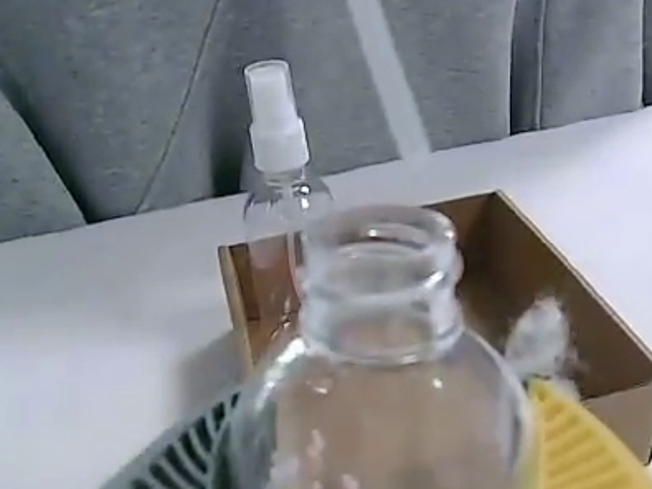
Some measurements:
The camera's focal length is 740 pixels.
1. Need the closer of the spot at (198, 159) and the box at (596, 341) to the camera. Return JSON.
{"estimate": "box at (596, 341)"}
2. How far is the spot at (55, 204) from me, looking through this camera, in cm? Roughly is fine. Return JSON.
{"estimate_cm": 52}
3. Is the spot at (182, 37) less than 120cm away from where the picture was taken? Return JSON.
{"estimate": true}
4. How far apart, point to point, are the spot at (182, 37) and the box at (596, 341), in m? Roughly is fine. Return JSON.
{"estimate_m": 0.31}
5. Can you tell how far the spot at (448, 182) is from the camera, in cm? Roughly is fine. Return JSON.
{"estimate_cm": 50}
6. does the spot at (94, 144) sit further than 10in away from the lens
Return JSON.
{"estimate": true}
